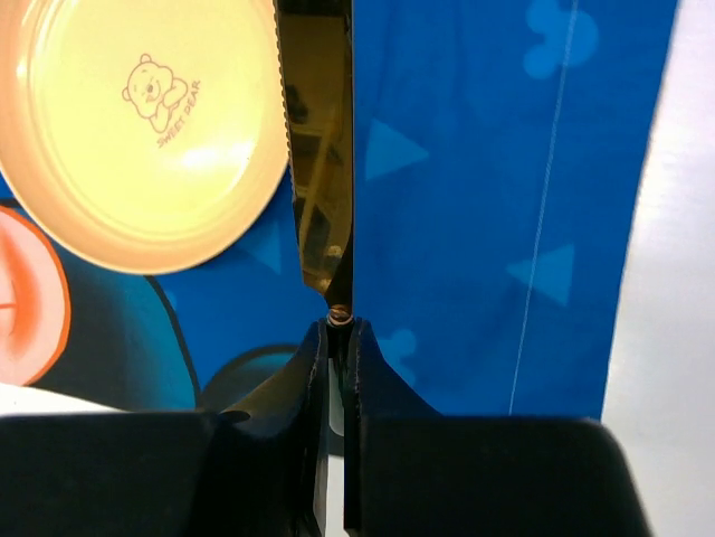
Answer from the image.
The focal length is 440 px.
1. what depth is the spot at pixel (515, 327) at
23.1 centimeters
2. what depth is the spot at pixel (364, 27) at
21.7 centimeters
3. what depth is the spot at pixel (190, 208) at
25.8 centimeters
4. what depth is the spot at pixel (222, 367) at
28.3 centimeters
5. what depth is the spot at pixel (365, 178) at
23.3 centimeters
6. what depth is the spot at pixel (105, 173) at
26.8 centimeters
